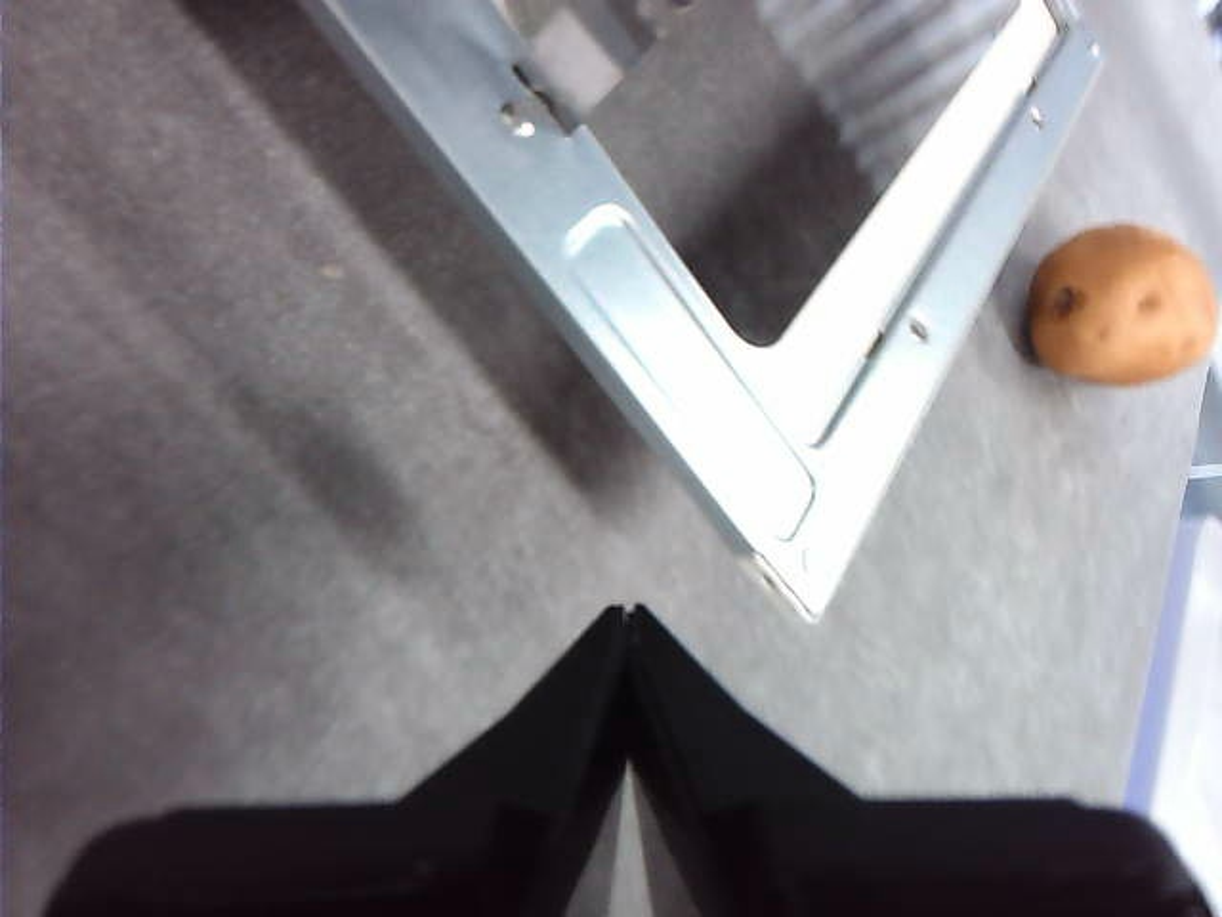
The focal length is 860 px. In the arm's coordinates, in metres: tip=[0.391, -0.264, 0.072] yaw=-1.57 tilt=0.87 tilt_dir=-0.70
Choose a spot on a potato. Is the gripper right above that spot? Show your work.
Potato: at (1121, 302)
Where the gripper would land: (447, 676)
Error right in the picture ≈ 0.248 m
Error up in the picture ≈ 0.136 m
Picture right, in the arm's axes = (cos(yaw), sin(yaw)) = (cos(-1.57), sin(-1.57)) = (0.001, -1.000)
Picture up, in the arm's axes = (-sin(yaw), cos(yaw)) = (1.000, 0.001)
Move = error right · picture right + error up · picture up = 0.248 · (0.001, -1.000) + 0.136 · (1.000, 0.001) = (0.136, -0.248) m
Target = tip + move = (0.391, -0.264) + (0.136, -0.248) = (0.527, -0.512) m
Distance to move = √(0.136² + (-0.248)²) = 0.283 m
Lined up (within 0.02 m)? 0.283 ≥ 0.02, so no
